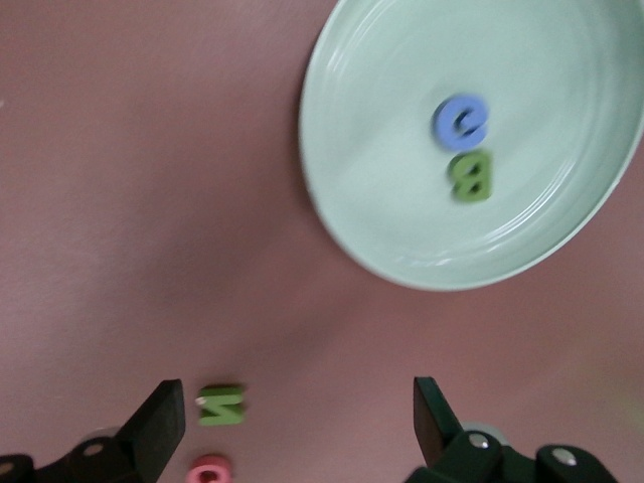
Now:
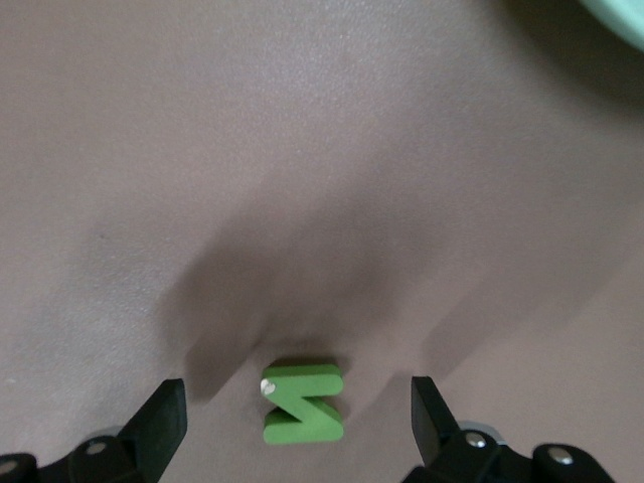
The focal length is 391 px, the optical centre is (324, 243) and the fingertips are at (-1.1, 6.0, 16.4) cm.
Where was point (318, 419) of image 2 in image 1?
[228, 414]
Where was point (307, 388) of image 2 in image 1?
[222, 401]
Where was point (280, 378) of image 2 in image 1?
[208, 397]
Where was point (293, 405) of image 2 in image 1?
[215, 408]
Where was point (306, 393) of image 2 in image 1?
[222, 403]
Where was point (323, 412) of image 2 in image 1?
[231, 410]
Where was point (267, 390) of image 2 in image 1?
[201, 402]
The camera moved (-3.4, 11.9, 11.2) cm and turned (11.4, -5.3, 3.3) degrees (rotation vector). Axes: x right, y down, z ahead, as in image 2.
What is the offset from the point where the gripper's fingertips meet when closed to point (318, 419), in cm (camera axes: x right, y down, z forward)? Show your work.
Match in image 1: (228, 414)
Lens distortion: small
Corrected for the turn = (228, 414) rotated by (-11.4, 5.3, -3.3) degrees = (270, 518)
Parallax in y = 518 - 419 = 99 px
Pixels from centre = 518 - 243 = 275 px
Depth = (focal length * move down - pixels from centre * move ahead) / parallax = (391 * 11.9 - 275 * 11.2) / 99 = (4652.9 - 3080) / 99 = 1572.9 / 99 = 15.9 cm
Right of the camera = (x - centre x) * depth / focal length = (318 - 324) * 15.9 / 391 = -0.2 cm
Down from the camera = (y - centre y) * depth / focal length = (419 - 243) * 15.9 / 391 = 7.2 cm
Offset = (right, down, depth) - fingertips = (-0.2, 7.2, 15.9) - (-1.1, 6.0, 16.4) = (0.9, 1.2, -0.5) cm
Between the fingers? maybe
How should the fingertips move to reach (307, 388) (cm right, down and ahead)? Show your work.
Match in image 1: (222, 401)
Lens distortion: small
Corrected for the turn = (222, 401) rotated by (-11.4, 5.3, -3.3) degrees = (263, 502)
Parallax in y = 502 - 388 = 114 px
Pixels from centre = 502 - 243 = 259 px
Depth = (focal length * move down - pixels from centre * move ahead) / parallax = (391 * 11.9 - 259 * 11.2) / 114 = (4652.9 - 2900.8) / 114 = 1752.1 / 114 = 15.4 cm
Right of the camera = (x - centre x) * depth / focal length = (307 - 324) * 15.4 / 391 = -0.7 cm
Down from the camera = (y - centre y) * depth / focal length = (388 - 243) * 15.4 / 391 = 5.7 cm
Offset = (right, down, depth) - fingertips = (-0.7, 5.7, 15.4) - (-1.1, 6.0, 16.4) = (0.4, -0.3, -1.0) cm
Between the fingers? yes
